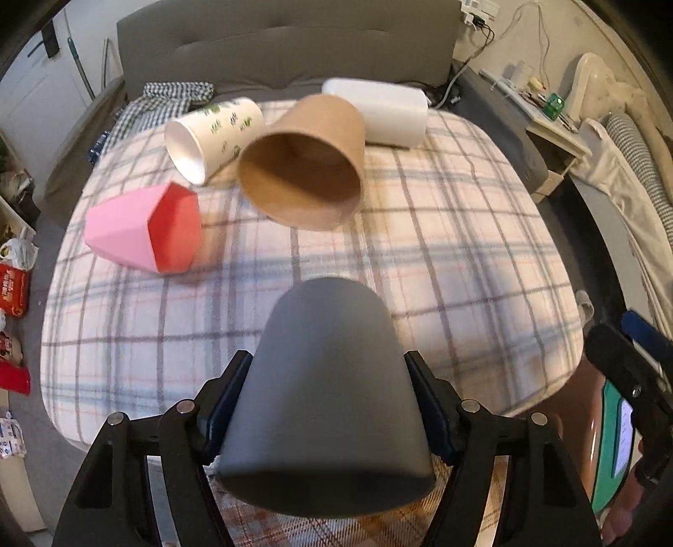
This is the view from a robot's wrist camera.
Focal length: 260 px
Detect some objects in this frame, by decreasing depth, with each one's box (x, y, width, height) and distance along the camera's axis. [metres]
1. checkered cloth: [101, 82, 114, 74], 0.515 m
2. brown paper cup: [238, 95, 127, 135], 0.217 m
3. white plastic container: [322, 78, 106, 70], 0.198 m
4. checkered cloth: [41, 111, 541, 436], 0.192 m
5. white patterned paper cup: [164, 98, 101, 87], 0.162 m

